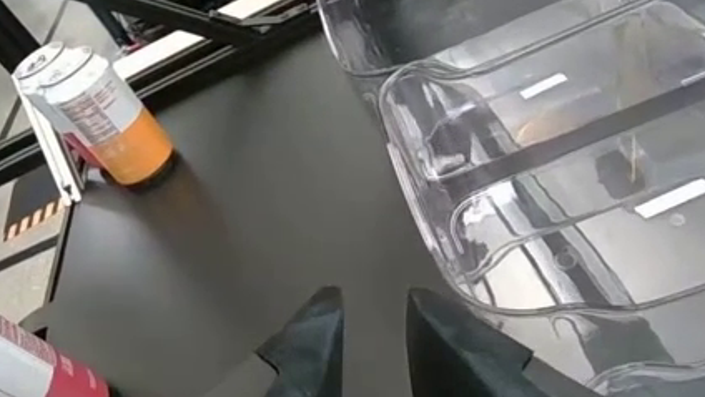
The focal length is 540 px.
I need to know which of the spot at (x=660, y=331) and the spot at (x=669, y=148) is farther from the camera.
The more distant is the spot at (x=669, y=148).
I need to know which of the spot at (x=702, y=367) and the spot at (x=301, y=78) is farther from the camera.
The more distant is the spot at (x=301, y=78).
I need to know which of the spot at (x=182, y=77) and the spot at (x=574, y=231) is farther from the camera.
The more distant is the spot at (x=182, y=77).
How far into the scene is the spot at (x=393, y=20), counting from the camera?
The camera is 19.1 inches from the spot at (x=393, y=20).
